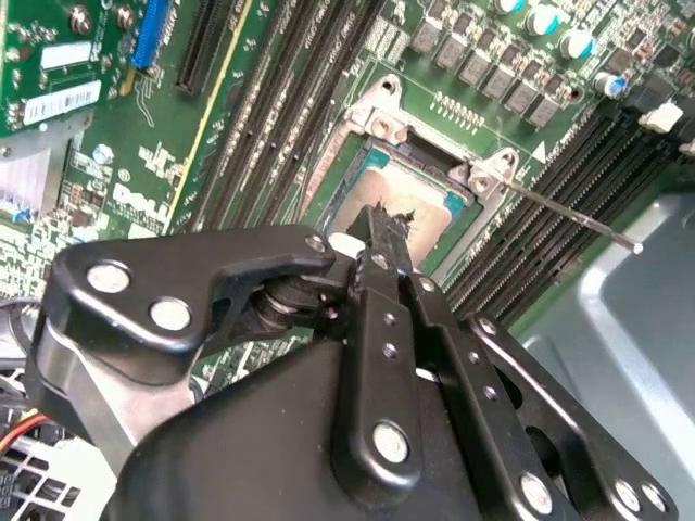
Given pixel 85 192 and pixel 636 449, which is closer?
pixel 636 449

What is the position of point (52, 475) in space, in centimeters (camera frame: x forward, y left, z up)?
(23.2, 16.0, -11.9)

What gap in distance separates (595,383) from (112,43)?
0.21 metres

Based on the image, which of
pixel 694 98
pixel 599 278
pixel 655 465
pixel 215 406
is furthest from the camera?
pixel 599 278

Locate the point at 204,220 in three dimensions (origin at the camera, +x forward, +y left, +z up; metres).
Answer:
(0.193, 0.063, 0.017)

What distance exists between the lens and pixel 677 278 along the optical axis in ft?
0.52

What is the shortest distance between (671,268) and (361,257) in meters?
0.13

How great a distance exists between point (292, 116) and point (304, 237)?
0.255 ft

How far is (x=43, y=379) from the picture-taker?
0.234ft

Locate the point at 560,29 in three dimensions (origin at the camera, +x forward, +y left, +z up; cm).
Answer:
(14.8, -7.5, 8.0)

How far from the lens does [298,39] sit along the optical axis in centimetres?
15.5

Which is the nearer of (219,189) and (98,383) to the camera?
(98,383)

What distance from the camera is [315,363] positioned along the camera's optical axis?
0.08 meters

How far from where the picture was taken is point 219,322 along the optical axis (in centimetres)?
9.4

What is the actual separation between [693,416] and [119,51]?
21.9 centimetres

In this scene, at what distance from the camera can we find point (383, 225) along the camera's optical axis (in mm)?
153

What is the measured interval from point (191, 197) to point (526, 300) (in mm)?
158

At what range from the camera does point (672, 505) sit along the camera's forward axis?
8.3 centimetres

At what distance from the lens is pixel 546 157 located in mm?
171

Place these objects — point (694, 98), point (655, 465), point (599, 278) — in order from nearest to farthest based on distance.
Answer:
point (655, 465), point (694, 98), point (599, 278)

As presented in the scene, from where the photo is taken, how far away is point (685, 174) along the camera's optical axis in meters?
0.17

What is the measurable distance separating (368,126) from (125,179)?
11.0 cm
